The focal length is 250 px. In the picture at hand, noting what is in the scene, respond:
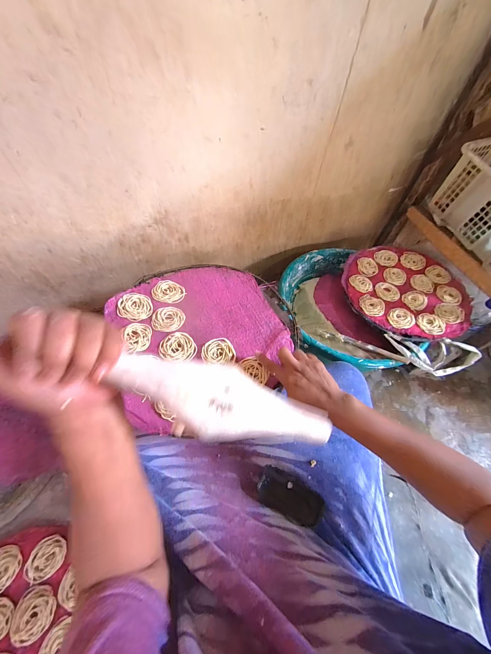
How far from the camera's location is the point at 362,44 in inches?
20.40

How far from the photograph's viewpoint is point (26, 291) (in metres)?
0.678

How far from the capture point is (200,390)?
0.235 metres

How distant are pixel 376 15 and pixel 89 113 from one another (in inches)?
22.87

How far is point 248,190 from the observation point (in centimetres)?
67.6

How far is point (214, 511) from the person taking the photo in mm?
384

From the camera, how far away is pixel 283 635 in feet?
0.691

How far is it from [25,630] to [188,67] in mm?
1064

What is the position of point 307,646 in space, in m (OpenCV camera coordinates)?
(0.049, 0.254, 0.200)

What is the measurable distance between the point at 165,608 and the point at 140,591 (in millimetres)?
32

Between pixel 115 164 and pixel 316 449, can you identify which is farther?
pixel 115 164

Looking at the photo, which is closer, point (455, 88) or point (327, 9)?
point (327, 9)

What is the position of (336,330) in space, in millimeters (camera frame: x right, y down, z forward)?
(274, 11, 761)

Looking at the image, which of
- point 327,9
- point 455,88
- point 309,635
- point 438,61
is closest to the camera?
point 309,635

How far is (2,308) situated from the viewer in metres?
0.697

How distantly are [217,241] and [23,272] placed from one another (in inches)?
19.75

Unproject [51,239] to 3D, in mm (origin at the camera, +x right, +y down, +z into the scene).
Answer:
(-458, -207, 594)

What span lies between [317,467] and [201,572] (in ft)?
0.815

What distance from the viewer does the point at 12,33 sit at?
1.182ft

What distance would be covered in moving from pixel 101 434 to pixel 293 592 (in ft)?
0.866

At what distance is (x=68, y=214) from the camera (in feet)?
1.864

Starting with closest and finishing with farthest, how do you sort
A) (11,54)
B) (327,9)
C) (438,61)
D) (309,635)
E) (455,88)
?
(309,635) < (11,54) < (327,9) < (438,61) < (455,88)

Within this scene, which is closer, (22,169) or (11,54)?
(11,54)
